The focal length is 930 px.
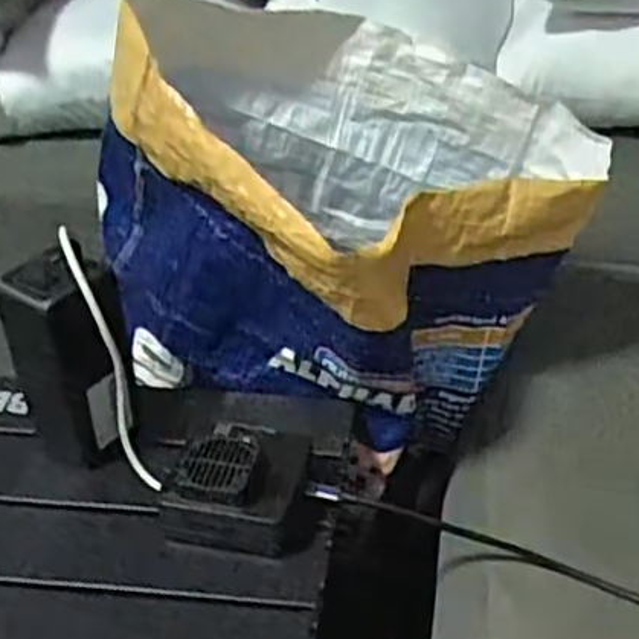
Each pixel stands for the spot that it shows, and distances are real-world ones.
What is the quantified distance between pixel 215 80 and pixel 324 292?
0.246 m

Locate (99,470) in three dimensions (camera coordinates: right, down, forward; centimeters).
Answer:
(-13.9, 9.6, 60.1)

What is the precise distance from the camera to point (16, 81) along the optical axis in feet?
3.365

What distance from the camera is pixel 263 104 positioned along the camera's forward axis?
72.9cm

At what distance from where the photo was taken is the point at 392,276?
21.40 inches

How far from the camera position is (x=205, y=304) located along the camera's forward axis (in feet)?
2.122

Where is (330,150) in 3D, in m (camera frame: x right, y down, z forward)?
(0.009, -0.135, 0.748)

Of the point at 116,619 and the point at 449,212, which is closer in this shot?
the point at 116,619

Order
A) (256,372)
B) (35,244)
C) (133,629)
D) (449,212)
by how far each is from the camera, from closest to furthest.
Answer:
1. (133,629)
2. (449,212)
3. (256,372)
4. (35,244)

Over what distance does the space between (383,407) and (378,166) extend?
8.62 inches

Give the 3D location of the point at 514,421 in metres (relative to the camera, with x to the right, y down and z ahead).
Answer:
(0.150, 0.079, 0.710)

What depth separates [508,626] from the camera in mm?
582

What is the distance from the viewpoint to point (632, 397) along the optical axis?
705 millimetres

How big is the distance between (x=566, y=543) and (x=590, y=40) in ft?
2.175

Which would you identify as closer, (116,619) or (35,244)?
(116,619)

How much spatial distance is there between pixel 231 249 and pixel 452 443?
23.5 centimetres

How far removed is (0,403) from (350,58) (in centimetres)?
35.7

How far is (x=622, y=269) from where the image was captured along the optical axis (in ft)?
2.889

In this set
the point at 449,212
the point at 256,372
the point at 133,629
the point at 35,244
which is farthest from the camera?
the point at 35,244

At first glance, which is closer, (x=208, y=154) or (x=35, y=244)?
(x=208, y=154)

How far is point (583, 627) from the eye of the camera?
56.7 cm

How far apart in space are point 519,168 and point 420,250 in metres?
0.158

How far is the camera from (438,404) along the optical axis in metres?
0.709
